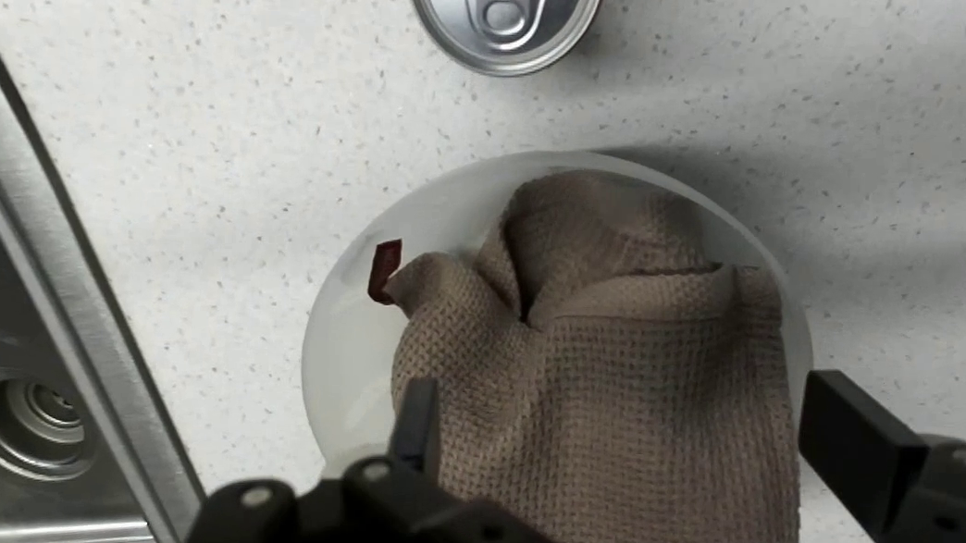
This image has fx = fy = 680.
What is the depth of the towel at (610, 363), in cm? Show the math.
Actual size ≈ 16.2 cm
Endpoints: (391, 380), (783, 350)
Apparent size = sqrt((783 - 391)^2 + (380 - 350)^2) = 393 px
Distance = focal length * actual size / apparent size = 680 * 16.2 / 393 = 28.0 cm
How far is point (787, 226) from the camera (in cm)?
31.8
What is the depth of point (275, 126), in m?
0.309
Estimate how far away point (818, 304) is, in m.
0.336
